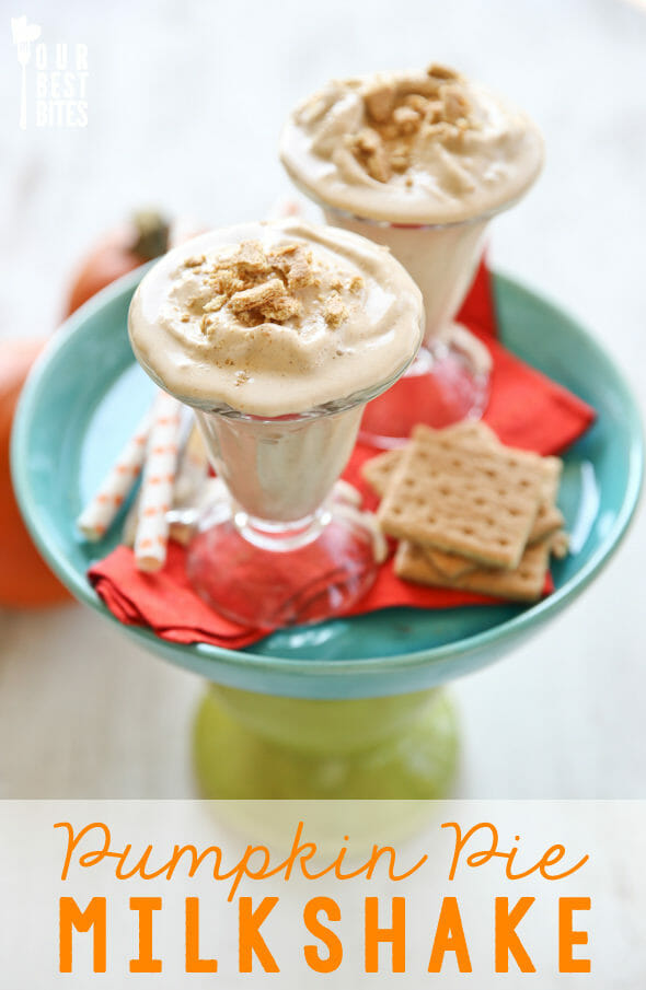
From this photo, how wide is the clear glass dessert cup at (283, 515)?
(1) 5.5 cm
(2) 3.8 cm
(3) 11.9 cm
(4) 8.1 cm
(4)

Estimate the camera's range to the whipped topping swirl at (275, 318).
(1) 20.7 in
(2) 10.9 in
(1)

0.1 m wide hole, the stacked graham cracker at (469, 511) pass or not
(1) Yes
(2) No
(1)

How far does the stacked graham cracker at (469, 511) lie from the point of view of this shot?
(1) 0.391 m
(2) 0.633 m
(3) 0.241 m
(2)

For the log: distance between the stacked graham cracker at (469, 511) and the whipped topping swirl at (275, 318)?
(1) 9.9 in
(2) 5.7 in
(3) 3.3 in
(2)

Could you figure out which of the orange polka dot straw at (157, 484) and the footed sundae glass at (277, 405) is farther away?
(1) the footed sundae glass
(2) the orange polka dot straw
(2)

